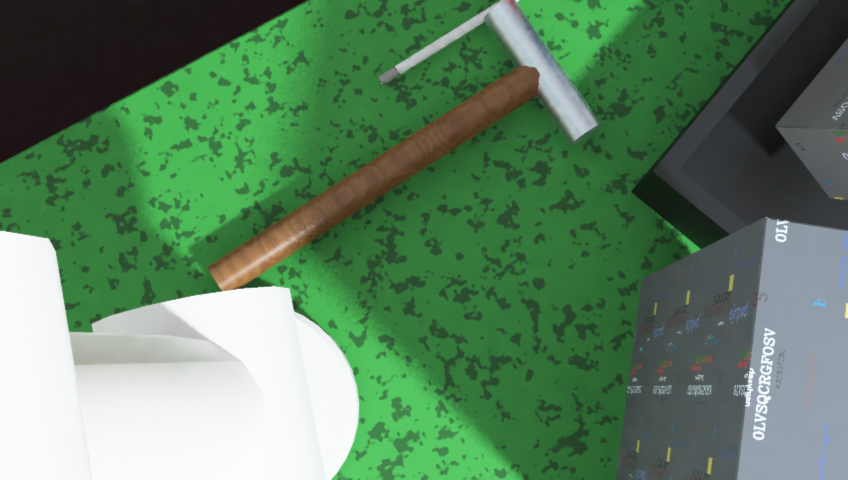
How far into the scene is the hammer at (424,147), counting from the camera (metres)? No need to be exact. 0.76 m
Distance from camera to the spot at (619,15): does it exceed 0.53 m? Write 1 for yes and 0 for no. 1
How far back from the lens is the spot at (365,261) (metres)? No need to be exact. 0.78 m
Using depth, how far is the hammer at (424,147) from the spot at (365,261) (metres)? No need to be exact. 0.09 m
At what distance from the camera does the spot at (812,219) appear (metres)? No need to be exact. 0.78 m
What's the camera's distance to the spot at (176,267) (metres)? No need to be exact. 0.78 m
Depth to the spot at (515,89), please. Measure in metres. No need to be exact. 0.77 m
